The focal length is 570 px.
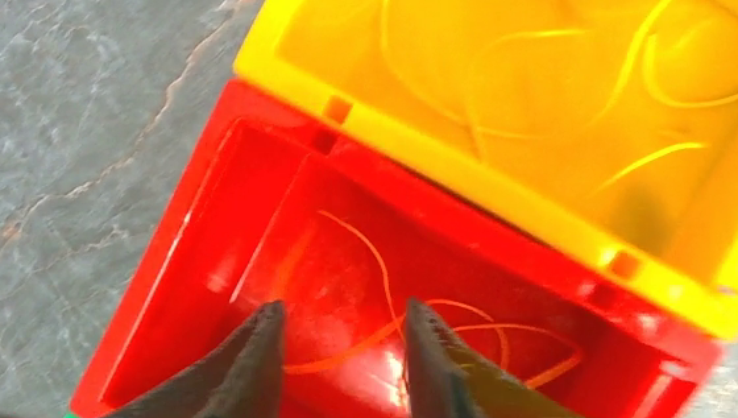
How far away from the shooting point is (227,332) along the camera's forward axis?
25.1 cm

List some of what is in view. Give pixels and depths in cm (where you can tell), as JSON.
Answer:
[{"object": "red bin", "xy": [181, 223], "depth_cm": 17.0}, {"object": "orange cable", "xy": [386, 277]}]

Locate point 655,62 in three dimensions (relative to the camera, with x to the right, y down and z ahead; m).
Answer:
(0.108, -0.055, 0.221)

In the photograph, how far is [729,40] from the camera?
0.217m

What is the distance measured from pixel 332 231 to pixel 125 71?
12.1 centimetres

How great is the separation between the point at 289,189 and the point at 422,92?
0.067 metres

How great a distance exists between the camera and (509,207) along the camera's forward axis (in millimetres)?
156

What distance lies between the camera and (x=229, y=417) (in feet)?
0.252

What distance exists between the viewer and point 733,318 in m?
0.176

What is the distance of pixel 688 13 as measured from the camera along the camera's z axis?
21.9 cm

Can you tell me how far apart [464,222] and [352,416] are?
0.407 feet

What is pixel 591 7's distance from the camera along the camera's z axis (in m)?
0.224

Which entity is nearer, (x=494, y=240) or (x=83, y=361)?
(x=494, y=240)

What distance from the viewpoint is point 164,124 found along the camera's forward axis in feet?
0.843

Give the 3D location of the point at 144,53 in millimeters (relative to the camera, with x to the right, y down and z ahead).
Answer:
(-102, -70, 258)

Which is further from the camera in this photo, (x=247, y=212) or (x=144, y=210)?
(x=144, y=210)

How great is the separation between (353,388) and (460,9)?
6.40 inches

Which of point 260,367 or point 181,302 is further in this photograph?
point 181,302
